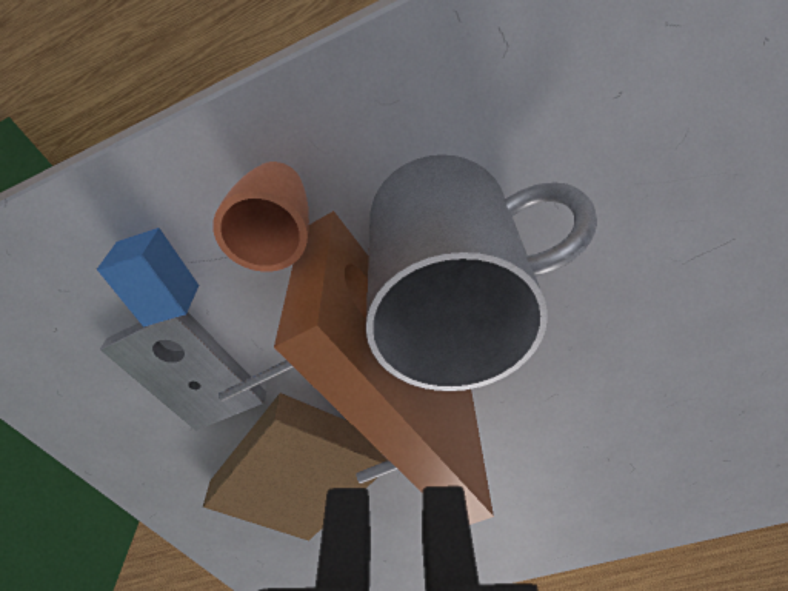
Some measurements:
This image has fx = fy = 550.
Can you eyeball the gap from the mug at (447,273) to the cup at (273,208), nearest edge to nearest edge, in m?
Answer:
0.032 m.
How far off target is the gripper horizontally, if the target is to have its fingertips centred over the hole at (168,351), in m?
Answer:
0.205 m.
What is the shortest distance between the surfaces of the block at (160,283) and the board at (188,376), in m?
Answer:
0.008 m.
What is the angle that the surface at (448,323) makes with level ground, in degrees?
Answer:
90°.
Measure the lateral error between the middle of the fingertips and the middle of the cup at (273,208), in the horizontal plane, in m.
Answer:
0.068 m.
